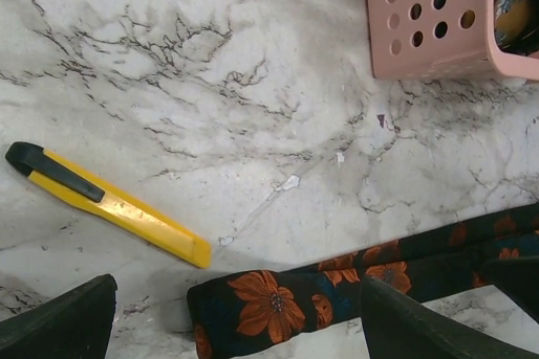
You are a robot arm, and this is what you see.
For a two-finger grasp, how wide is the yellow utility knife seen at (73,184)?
Approximately 0.6 in.
